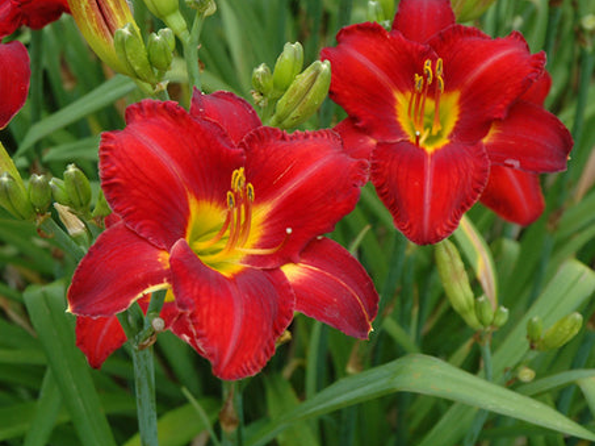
What's the grasp width for the red petal at (164, 169)? No need to be exact. Write numbers in words.
Two inches.

The cluster of buds at (464, 291) — depth? No need to be exact. Write numbers in words.
Twenty-five inches.

If you stretched a string from the red petal at (164, 169) straight to the cluster of buds at (464, 291), how long would it be? No need to be exact. Write numbers in words.
Eight inches.

